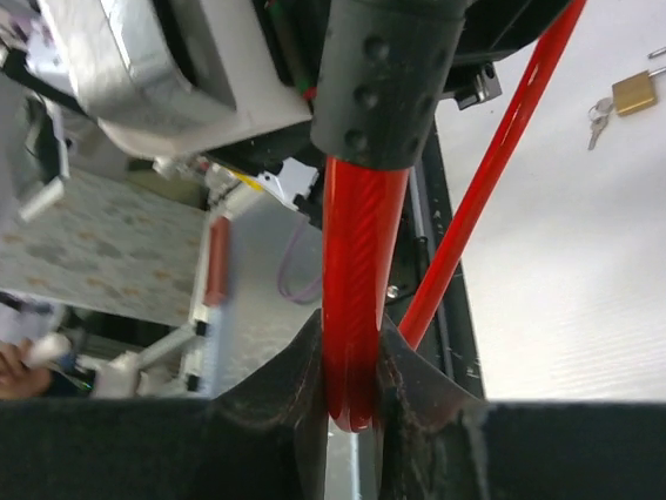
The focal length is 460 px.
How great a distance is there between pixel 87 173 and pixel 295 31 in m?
2.58

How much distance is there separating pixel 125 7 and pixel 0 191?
7.999ft

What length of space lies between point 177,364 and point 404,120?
100.1 cm

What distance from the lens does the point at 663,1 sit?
43.5 cm

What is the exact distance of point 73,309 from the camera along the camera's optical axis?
2264mm

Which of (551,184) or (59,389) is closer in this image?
(551,184)

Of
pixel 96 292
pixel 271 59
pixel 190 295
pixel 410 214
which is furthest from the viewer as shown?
pixel 190 295

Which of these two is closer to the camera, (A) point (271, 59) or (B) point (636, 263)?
(A) point (271, 59)

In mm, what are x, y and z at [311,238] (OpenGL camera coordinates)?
(-33, 17, -729)

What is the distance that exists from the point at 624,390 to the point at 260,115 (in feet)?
1.14

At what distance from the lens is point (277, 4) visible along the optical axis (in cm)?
13.0

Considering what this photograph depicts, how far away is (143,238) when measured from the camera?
234.7cm

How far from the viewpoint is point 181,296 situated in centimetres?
231.1

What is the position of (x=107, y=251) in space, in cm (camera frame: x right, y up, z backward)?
(-106.4, -0.9, -221.2)

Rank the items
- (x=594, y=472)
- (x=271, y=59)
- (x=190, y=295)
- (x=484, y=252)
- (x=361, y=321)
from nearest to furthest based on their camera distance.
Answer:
(x=594, y=472), (x=361, y=321), (x=271, y=59), (x=484, y=252), (x=190, y=295)

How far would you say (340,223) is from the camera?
0.08 metres

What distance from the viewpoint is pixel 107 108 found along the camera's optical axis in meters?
0.10

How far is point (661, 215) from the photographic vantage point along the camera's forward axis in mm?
363

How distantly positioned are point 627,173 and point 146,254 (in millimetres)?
2253

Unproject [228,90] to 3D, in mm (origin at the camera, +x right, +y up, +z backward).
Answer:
(-28, 43, -127)

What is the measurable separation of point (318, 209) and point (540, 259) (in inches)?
8.86

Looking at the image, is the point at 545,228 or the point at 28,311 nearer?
the point at 545,228

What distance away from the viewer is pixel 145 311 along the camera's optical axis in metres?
2.18
